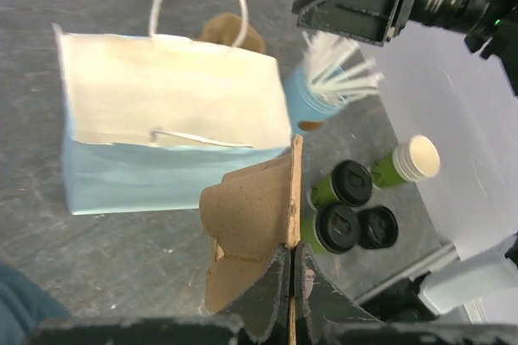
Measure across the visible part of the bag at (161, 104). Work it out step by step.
Real span ≈ 21.8 cm
Edge pixels: (65, 110), (284, 98)
Span in the image = sqrt((284 - 65)^2 + (110 - 98)^2) = 219 px
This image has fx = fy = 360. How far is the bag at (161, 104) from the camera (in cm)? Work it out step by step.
Distance from the camera = focal length * real span / span in the image = 360 * 21.8 / 219 = 35.8 cm
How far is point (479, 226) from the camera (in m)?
0.87
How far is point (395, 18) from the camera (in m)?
0.33
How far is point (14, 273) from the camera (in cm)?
45.2
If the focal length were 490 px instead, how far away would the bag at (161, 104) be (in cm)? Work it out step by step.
Distance from the camera = focal length * real span / span in the image = 490 * 21.8 / 219 = 48.8 cm
